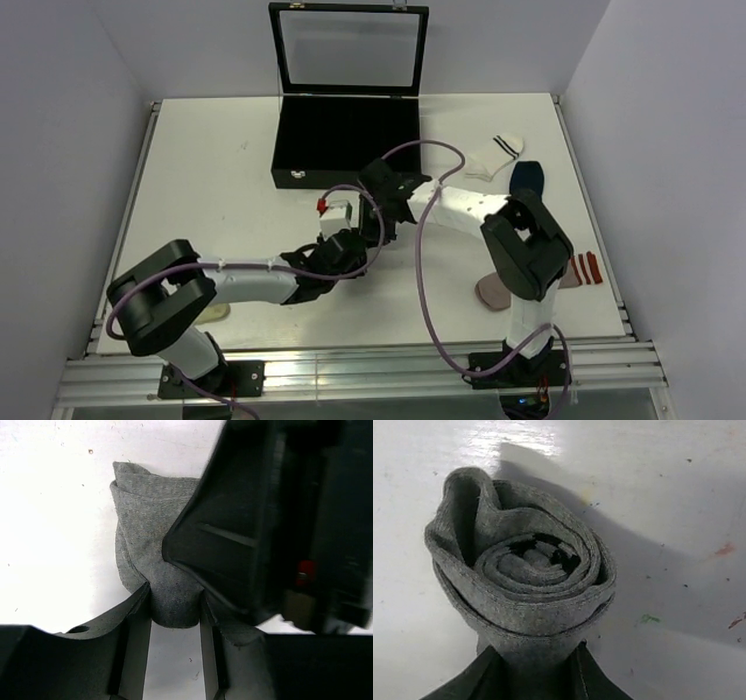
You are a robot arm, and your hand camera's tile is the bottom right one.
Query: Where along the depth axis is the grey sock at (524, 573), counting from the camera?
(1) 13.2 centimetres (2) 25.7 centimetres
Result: (1) 13.2 centimetres
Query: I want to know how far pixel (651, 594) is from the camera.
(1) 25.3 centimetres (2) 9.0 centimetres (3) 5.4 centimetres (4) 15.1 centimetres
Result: (4) 15.1 centimetres
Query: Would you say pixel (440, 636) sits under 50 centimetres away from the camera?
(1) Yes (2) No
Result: (1) Yes
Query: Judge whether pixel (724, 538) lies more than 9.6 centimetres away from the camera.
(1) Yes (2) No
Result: (1) Yes
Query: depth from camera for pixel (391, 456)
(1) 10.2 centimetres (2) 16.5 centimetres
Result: (2) 16.5 centimetres
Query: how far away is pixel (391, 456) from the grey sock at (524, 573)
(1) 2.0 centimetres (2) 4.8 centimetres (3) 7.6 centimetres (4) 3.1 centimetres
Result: (3) 7.6 centimetres
